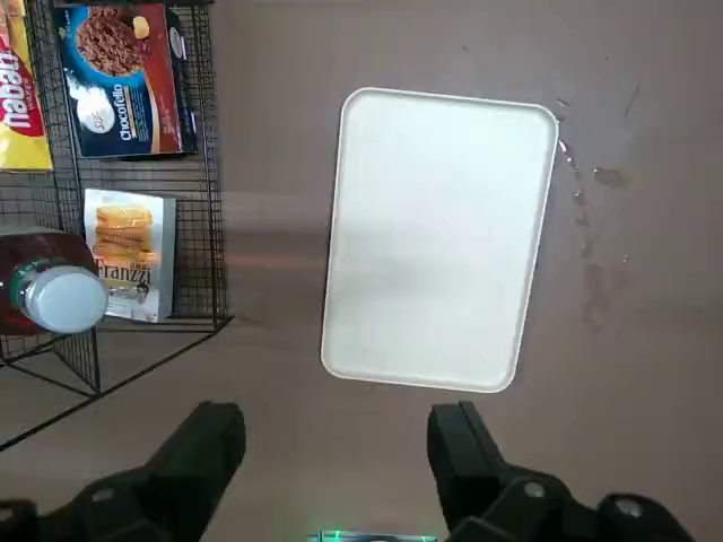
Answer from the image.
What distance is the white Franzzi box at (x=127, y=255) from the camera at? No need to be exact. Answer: Estimated at 21 inches.
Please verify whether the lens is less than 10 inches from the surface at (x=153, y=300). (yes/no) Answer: no
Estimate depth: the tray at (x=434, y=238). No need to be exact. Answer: Close to 22 inches.
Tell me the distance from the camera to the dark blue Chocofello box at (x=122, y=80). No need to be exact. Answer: Around 19 inches.
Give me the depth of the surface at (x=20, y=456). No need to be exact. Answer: Roughly 26 inches from the viewpoint.
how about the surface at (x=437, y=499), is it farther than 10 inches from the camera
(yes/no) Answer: yes
